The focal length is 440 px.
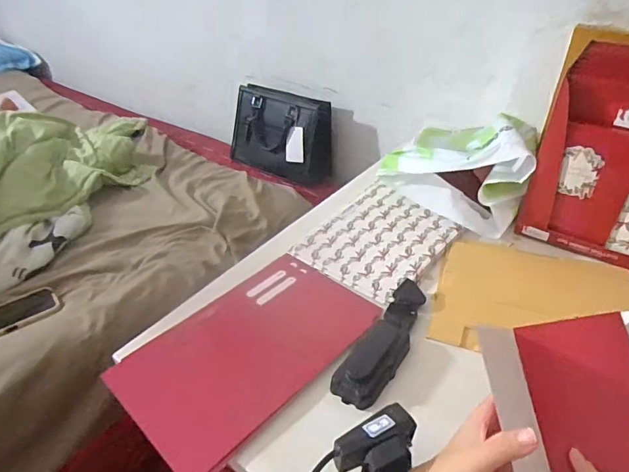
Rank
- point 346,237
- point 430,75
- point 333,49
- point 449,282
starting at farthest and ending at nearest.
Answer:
point 333,49 > point 430,75 > point 346,237 > point 449,282

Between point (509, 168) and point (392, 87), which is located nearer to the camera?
point (509, 168)

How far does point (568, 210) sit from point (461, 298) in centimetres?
21.5

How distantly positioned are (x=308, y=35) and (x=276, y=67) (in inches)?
4.53

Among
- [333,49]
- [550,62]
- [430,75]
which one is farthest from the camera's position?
[333,49]

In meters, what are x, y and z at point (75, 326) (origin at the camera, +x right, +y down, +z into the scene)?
(-0.356, 0.135, 0.674)

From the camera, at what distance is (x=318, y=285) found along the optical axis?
0.616 m

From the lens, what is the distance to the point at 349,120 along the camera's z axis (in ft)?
3.567

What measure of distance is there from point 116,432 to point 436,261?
563mm

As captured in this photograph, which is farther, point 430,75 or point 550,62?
point 430,75

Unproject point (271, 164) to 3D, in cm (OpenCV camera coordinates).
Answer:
(-10.6, -18.1, 111.7)

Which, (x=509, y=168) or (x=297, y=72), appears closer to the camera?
(x=509, y=168)

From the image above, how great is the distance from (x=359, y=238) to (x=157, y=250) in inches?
15.73

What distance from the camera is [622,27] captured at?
0.688m

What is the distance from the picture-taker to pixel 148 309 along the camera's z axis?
72.0cm

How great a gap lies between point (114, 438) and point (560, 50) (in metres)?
0.971

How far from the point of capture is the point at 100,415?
26.56 inches

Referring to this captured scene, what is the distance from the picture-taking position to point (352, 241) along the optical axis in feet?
2.181

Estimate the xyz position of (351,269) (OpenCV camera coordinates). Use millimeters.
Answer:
(52, 46, 616)

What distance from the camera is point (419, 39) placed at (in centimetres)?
92.9

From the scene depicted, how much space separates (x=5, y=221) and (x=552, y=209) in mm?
943

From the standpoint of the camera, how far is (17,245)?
2.650 feet

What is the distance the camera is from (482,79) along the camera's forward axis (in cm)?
86.3
